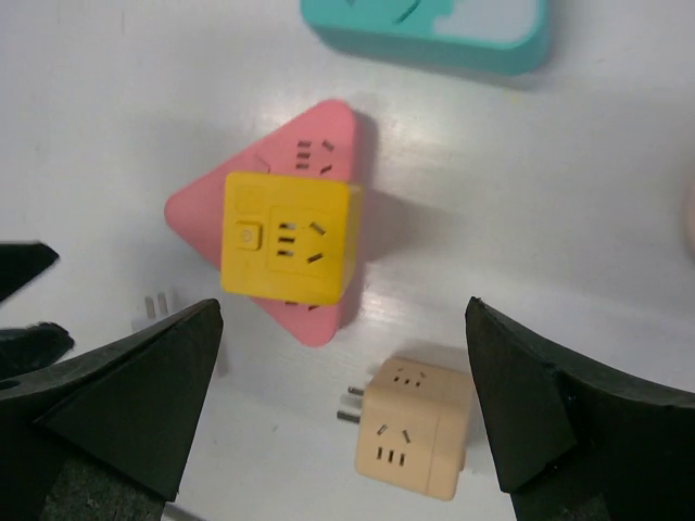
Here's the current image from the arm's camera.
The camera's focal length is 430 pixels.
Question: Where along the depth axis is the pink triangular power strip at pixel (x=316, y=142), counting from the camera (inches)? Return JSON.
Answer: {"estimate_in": 9.8}

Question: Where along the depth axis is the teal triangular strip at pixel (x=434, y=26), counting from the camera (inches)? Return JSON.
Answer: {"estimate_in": 8.3}

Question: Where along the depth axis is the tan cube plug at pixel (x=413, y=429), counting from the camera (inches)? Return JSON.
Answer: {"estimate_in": 9.0}

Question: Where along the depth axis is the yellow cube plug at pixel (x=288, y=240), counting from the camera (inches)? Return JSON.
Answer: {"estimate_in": 7.9}

